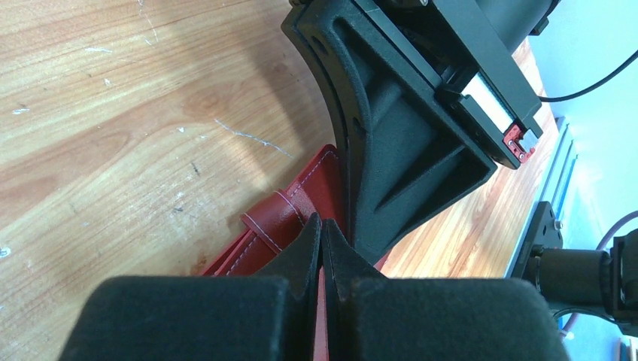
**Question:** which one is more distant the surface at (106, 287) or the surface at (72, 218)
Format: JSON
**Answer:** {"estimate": "surface at (72, 218)"}

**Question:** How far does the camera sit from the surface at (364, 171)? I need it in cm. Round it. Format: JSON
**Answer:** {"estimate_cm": 13}

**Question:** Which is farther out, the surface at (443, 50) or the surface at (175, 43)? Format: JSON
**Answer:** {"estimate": "surface at (175, 43)"}

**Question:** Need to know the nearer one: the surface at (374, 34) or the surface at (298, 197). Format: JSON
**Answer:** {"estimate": "surface at (374, 34)"}

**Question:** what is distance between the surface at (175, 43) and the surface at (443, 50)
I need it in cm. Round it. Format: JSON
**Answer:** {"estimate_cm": 11}

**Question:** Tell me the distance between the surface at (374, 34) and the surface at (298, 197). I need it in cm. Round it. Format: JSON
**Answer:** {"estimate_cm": 8}

